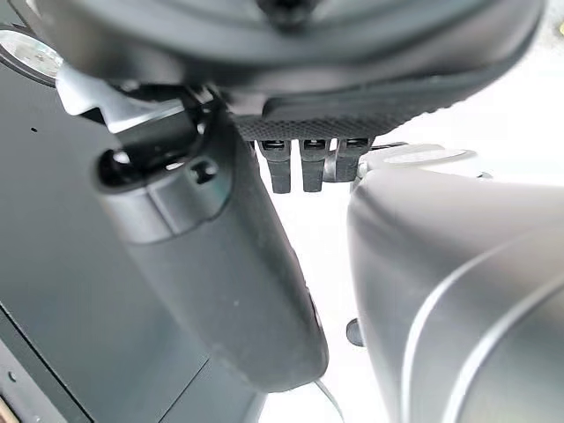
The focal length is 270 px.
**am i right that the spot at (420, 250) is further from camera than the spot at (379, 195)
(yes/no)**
No.

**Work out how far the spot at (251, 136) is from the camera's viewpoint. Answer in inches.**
Roughly 3.6 inches.

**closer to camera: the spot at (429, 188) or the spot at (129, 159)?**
The spot at (129, 159) is in front.

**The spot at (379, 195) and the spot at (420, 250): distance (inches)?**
Around 1.6 inches, point to point.

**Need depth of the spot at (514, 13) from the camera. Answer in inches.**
The spot at (514, 13) sits about 2.0 inches away.

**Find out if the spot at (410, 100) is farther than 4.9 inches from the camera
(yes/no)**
No.

